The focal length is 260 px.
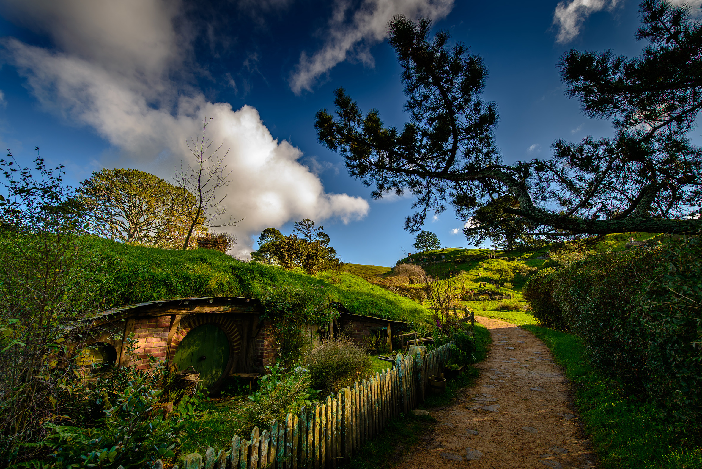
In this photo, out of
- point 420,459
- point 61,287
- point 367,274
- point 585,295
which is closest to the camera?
point 61,287

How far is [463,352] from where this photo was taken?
30.9ft

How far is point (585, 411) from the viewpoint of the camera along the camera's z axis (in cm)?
538

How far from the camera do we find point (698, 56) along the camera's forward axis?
12.1 ft

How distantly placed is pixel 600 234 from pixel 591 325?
302cm

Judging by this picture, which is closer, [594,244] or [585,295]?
[594,244]

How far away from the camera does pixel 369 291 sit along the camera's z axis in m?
16.2

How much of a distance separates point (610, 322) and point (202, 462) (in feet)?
23.1

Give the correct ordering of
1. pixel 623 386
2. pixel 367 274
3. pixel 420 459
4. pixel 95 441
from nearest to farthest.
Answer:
pixel 95 441 < pixel 420 459 < pixel 623 386 < pixel 367 274

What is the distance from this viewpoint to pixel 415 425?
216 inches

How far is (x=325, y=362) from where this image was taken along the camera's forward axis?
6582 mm

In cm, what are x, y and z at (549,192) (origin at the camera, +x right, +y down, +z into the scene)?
(359, -76, 474)

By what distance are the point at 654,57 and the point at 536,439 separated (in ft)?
21.3

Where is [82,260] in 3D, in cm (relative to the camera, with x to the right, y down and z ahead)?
(-381, 37, 372)

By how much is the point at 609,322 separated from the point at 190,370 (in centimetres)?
936

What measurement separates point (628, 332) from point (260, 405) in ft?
19.1

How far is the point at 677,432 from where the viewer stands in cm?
336

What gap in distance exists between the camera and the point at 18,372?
9.43 ft

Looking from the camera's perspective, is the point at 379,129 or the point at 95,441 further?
the point at 379,129

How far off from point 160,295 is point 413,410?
7023 millimetres

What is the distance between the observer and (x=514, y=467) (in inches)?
156

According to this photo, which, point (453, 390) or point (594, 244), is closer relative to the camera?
point (594, 244)

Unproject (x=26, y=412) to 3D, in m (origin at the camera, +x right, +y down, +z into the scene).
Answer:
(-3.59, 1.97, 2.91)
